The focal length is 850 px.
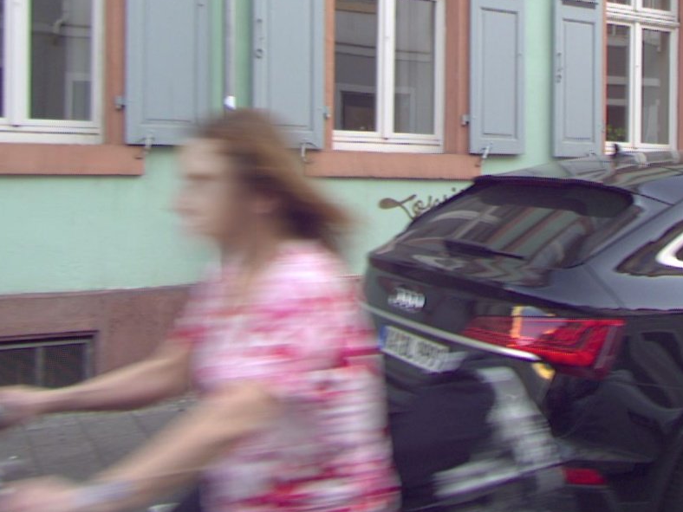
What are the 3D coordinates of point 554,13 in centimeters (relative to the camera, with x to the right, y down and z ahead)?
(176, -191, 675)

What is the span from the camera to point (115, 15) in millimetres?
5425

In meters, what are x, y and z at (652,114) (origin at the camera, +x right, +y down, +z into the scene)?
(3.03, -1.30, 7.94)

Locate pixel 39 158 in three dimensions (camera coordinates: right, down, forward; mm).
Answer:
(-1797, -577, 5322)

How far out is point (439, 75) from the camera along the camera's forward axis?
661 centimetres

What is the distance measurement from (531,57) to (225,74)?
2.61 metres

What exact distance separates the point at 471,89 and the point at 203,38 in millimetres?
2089

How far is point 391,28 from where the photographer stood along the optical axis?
7026 mm

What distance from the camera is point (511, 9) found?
6.57m

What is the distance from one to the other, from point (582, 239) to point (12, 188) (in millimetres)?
3636

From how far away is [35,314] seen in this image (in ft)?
17.6

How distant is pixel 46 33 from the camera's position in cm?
1077

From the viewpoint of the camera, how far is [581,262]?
2.78 m

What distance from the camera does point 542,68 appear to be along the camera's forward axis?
22.4 ft

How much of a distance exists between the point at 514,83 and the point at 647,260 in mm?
4065

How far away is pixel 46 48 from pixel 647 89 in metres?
7.23

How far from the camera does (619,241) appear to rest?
2.84 meters

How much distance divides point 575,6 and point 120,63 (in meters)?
3.70
